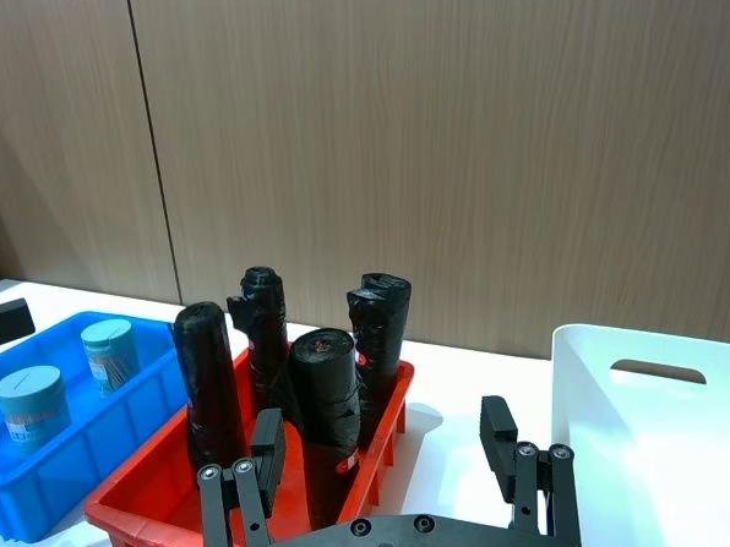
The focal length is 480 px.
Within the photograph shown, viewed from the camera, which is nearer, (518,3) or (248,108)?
(518,3)

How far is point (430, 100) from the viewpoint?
0.54 m

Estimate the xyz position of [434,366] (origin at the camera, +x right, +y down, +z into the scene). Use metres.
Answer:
(0.086, 0.116, 0.602)

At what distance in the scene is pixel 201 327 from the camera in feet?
1.19

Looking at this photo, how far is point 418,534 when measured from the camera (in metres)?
0.10

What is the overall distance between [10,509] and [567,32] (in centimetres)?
63.0

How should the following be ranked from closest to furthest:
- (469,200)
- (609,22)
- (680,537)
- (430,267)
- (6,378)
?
(680,537) → (6,378) → (609,22) → (469,200) → (430,267)

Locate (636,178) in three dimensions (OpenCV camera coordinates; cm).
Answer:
(28.5, -10.0, 49.8)

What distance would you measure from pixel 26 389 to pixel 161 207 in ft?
1.20

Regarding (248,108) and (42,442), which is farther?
(248,108)

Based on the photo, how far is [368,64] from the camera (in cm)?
54.5

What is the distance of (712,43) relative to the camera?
43.6 centimetres

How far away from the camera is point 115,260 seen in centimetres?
78.1

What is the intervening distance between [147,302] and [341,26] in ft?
1.70

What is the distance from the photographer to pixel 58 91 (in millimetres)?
696

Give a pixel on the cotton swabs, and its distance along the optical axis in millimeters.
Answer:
(31,405), 404 millimeters

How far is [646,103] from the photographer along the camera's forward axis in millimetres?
471

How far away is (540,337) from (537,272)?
8.7 cm
